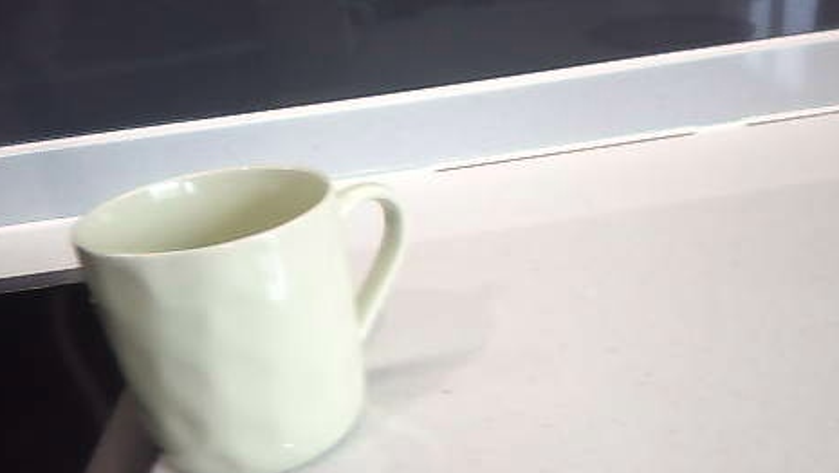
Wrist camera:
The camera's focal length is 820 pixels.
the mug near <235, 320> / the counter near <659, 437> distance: 0.150 m
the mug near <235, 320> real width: 0.115 m
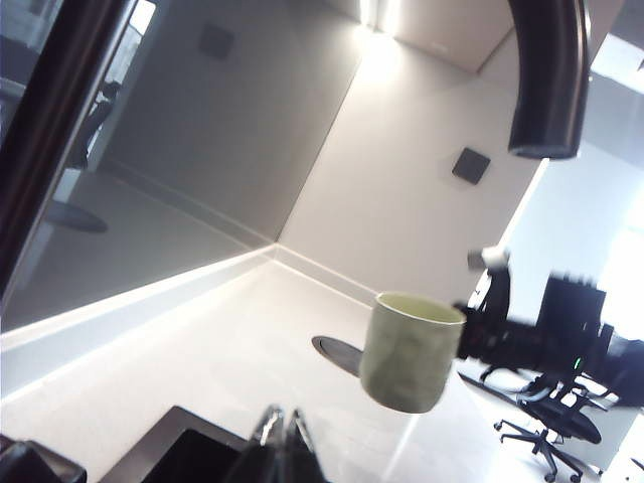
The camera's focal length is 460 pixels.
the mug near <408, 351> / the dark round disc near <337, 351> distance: 0.457 m
